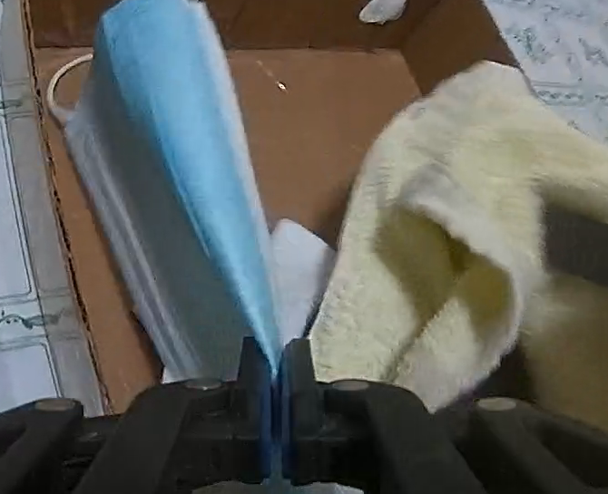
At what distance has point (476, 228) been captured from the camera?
17.9 cm

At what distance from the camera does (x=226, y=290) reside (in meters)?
0.138

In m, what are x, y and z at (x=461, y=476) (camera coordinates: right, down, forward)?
(0.018, 0.027, 0.075)

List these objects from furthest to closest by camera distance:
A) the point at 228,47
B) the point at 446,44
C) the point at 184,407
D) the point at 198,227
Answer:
the point at 446,44 → the point at 228,47 → the point at 198,227 → the point at 184,407

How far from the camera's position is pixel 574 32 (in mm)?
507

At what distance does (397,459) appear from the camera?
0.262 feet

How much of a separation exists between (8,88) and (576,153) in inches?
8.12

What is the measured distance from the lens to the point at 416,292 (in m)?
0.191

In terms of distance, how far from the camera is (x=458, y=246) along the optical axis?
18.7cm

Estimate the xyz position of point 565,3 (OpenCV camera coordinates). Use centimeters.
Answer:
(22.9, -20.7, 52.9)

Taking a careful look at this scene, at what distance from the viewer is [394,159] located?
0.210 meters

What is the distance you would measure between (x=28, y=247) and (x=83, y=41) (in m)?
0.091

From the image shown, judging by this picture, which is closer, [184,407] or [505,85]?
[184,407]

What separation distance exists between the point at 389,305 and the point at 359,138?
0.136 m

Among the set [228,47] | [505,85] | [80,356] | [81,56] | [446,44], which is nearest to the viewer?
[80,356]

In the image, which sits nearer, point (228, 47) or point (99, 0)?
point (99, 0)

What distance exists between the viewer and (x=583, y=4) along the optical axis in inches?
21.76

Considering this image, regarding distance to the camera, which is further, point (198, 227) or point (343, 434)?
point (198, 227)

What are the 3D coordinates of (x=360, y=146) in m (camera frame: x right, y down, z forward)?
(0.026, -0.046, 0.307)

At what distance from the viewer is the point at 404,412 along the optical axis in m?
0.096

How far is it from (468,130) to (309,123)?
9.8cm

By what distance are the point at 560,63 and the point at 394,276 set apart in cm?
34.8

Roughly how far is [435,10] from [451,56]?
0.026 metres
